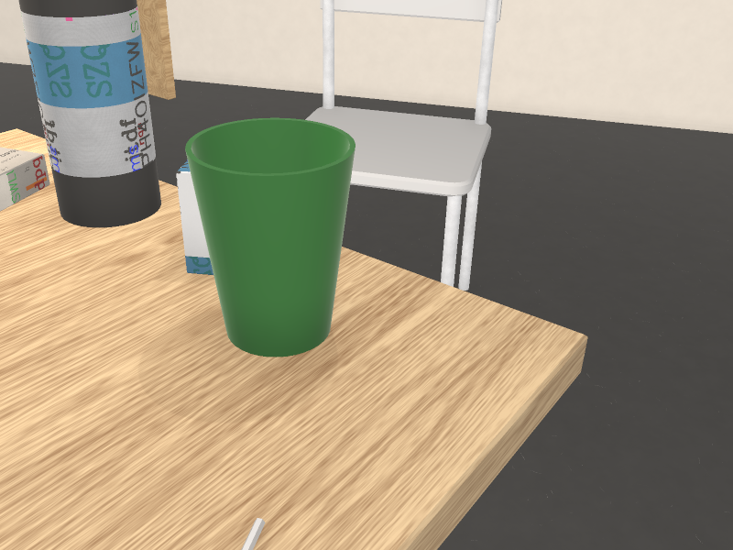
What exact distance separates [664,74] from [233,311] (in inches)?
125.84

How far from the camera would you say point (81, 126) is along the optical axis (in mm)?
518

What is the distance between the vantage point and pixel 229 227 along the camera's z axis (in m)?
0.375

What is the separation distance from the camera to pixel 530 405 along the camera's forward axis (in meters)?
0.394

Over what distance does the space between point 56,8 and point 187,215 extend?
0.515 feet

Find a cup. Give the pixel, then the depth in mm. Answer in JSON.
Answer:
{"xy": [273, 226], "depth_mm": 370}

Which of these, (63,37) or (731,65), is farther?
(731,65)

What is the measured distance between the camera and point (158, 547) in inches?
11.99

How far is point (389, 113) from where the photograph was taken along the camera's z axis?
6.077 feet

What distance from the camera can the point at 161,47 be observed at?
3.346 metres

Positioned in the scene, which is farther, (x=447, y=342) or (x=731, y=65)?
(x=731, y=65)

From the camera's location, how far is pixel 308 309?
40.8 centimetres

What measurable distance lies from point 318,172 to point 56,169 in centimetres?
27.4

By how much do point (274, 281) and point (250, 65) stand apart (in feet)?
11.285

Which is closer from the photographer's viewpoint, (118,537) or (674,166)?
(118,537)

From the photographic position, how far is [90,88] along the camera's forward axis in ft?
1.664

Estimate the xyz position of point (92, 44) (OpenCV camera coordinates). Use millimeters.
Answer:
(-181, -152, 495)

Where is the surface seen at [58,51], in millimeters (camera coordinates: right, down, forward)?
(-203, -147, 494)
